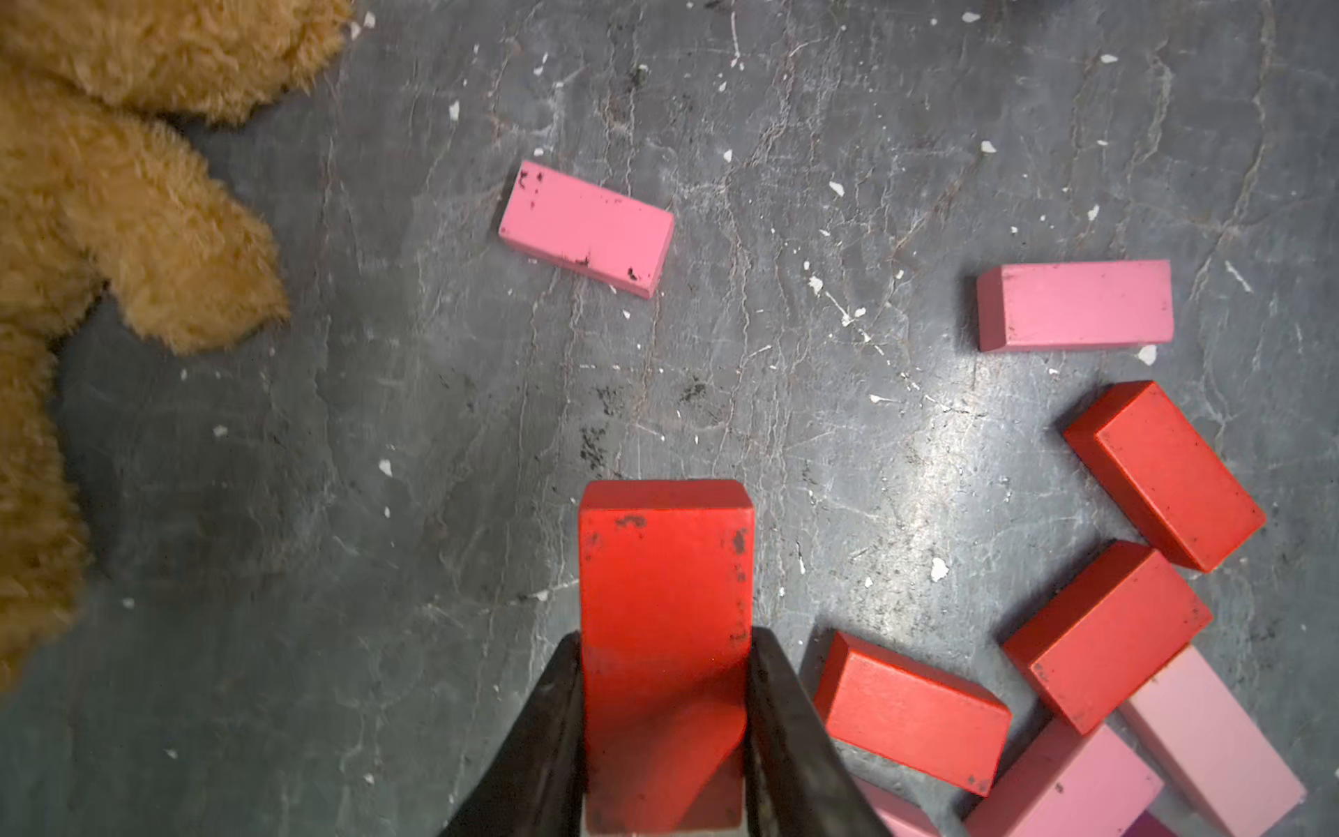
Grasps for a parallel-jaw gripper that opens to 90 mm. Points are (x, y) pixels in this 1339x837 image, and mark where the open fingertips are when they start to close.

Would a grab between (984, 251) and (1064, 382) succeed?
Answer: Yes

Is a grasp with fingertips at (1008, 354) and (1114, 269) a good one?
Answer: No

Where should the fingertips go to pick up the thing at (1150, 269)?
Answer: [[1056, 243], [1066, 382]]

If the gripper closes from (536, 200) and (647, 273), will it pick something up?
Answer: No

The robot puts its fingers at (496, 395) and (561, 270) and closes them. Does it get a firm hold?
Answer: No

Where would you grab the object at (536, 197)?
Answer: [[568, 303], [614, 170]]

